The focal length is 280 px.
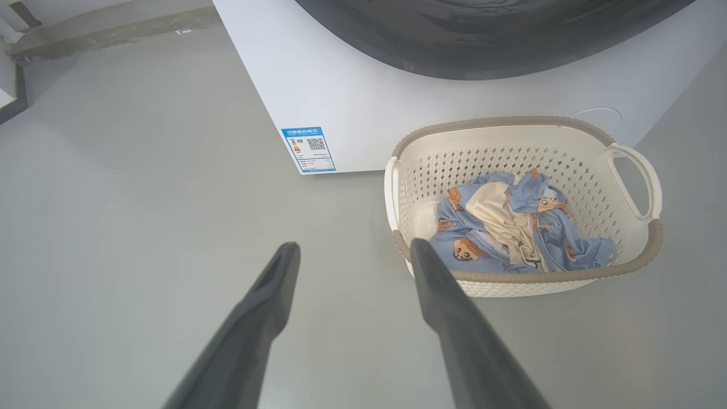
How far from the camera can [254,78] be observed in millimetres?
360

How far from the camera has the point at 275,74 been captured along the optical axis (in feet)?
1.156

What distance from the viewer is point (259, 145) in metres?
0.609

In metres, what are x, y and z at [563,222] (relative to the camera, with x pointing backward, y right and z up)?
(-0.325, 0.236, -0.028)

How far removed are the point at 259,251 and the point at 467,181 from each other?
1.197 feet

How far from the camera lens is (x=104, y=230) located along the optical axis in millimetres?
540

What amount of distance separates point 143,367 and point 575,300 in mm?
610

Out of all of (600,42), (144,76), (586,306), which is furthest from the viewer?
(144,76)

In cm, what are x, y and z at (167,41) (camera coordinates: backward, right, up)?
(-93.5, -66.9, 54.1)

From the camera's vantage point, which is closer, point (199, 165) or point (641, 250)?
point (641, 250)

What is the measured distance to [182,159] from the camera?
62.0 cm

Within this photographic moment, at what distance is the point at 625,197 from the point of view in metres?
0.311

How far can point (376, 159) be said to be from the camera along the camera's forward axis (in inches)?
19.15

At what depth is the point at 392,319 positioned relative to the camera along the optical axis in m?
0.387

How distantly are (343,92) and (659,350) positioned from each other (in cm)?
50.7

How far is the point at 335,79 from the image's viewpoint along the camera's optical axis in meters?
0.355

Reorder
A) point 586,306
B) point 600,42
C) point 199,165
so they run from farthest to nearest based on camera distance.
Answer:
point 199,165 → point 586,306 → point 600,42

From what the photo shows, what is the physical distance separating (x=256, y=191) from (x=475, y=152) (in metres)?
0.398

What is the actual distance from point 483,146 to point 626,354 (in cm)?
31.3

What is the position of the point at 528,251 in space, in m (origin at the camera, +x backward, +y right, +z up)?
(-0.350, 0.209, -0.067)

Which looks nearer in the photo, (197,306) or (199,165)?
(197,306)

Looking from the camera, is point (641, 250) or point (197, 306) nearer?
point (641, 250)

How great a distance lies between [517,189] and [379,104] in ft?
0.677
